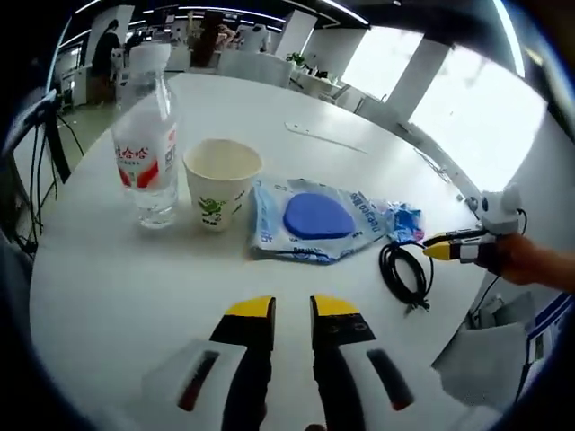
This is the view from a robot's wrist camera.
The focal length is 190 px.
<question>how far apart the blue tissue pack at x=402, y=220 and the paper cup at x=220, y=182
Use a full sentence.</question>
<answer>Measured in 3D, the distance from the blue tissue pack at x=402, y=220 to the paper cup at x=220, y=182 is 34 cm.</answer>
<question>How far are the spot at pixel x=290, y=365 and the spot at pixel x=378, y=84 from each other? Use a full sentence.</question>
<answer>The Euclidean distance from the spot at pixel x=290, y=365 to the spot at pixel x=378, y=84 measures 422 cm.</answer>
<question>Find the distance between the spot at pixel x=236, y=285 and the spot at pixel x=323, y=328. Use a full sentence.</question>
<answer>The 3D distance between the spot at pixel x=236, y=285 and the spot at pixel x=323, y=328 comes to 11 cm.</answer>
<question>Which is further off, the blue tissue pack at x=402, y=220 or the spot at pixel x=438, y=130? Use a full sentence.</question>
<answer>Of the blue tissue pack at x=402, y=220 and the spot at pixel x=438, y=130, the one farther from the camera is the spot at pixel x=438, y=130.</answer>
<question>Estimate the camera's range to the spot at pixel x=323, y=328. Use a full sentence.</question>
<answer>From the viewpoint of this photo, the spot at pixel x=323, y=328 is 8 cm away.</answer>
<question>Measure the straight-line distance from the spot at pixel x=383, y=100 to the spot at pixel x=438, y=130. Reply in plain English.</question>
<answer>Straight-line distance, the spot at pixel x=383, y=100 to the spot at pixel x=438, y=130: 125 cm.</answer>
<question>The spot at pixel x=383, y=100 is how far from the camera? Use a full sentence.</question>
<answer>Seen from the camera, the spot at pixel x=383, y=100 lies at a depth of 271 cm.</answer>
